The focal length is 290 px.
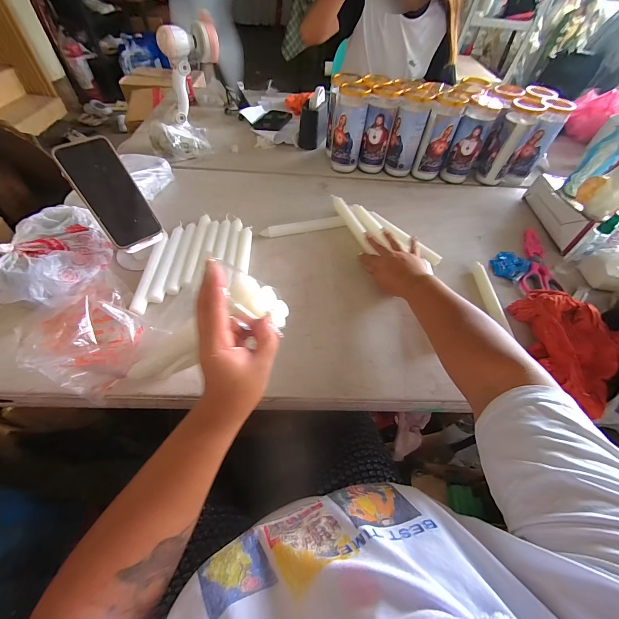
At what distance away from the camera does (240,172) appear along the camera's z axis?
31.36 inches

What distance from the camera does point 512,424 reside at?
260mm

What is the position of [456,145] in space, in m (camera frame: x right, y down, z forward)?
(0.381, -0.425, 0.755)

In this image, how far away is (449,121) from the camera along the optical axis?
0.719 m

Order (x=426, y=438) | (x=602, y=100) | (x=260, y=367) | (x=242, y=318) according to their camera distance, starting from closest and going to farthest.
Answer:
1. (x=260, y=367)
2. (x=242, y=318)
3. (x=426, y=438)
4. (x=602, y=100)

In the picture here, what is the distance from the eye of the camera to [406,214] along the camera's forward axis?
2.372 ft

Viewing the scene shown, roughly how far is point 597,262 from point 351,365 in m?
0.551

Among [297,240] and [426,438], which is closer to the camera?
[297,240]

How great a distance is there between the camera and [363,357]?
0.464 meters

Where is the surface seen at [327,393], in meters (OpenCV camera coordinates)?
(0.026, 0.124, 0.428)

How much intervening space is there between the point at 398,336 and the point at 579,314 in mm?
287

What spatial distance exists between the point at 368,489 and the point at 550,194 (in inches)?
31.55

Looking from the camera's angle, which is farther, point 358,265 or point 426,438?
point 426,438

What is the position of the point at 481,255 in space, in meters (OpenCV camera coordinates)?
(0.367, -0.116, 0.621)

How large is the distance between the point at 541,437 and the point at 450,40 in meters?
1.566

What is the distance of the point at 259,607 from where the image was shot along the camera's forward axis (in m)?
0.201

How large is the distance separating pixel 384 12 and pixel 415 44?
0.574 ft

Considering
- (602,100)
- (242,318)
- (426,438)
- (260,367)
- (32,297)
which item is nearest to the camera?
(260,367)

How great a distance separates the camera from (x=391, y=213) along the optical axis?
712 millimetres

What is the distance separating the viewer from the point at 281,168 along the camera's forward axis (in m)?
0.826

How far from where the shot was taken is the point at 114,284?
0.486 m

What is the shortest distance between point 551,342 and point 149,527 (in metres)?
0.582

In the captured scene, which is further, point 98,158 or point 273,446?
point 273,446
